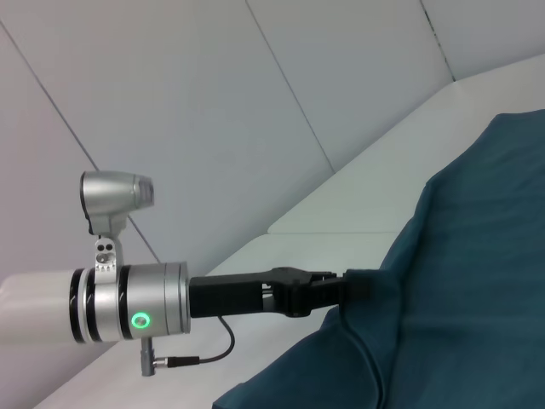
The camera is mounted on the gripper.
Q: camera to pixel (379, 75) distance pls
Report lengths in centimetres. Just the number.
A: 108.9
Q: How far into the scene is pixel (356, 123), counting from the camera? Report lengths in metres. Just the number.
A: 1.067
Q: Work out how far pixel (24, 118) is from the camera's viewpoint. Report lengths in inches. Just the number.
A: 30.2
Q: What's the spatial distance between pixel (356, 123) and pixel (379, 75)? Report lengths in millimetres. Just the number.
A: 117
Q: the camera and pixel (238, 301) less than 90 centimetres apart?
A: Yes
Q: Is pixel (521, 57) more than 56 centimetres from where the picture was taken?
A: Yes
